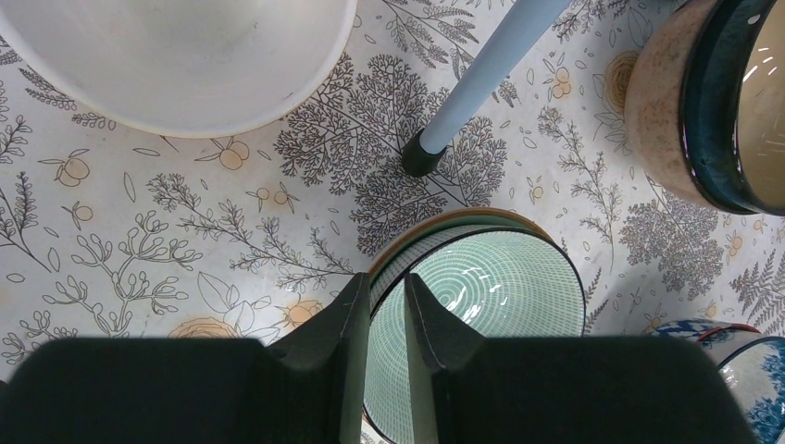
Along the gripper's pointing direction, the bowl at (192, 68) lies ahead of the fingertips by 8.3 cm.
The side offset from the fingertips to the bowl at (192, 68) works out to 8.7 cm to the left.
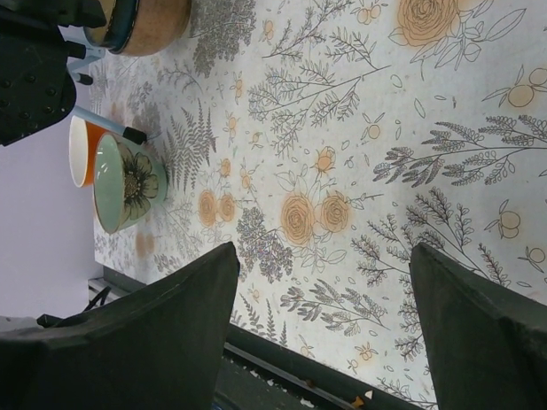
Along the gripper's pointing direction, the pale green bowl at (129, 173) lies ahead of the fingertips by 21.0 cm.
The side offset from the fingertips to the pale green bowl at (129, 173) works out to 21.4 cm to the left.
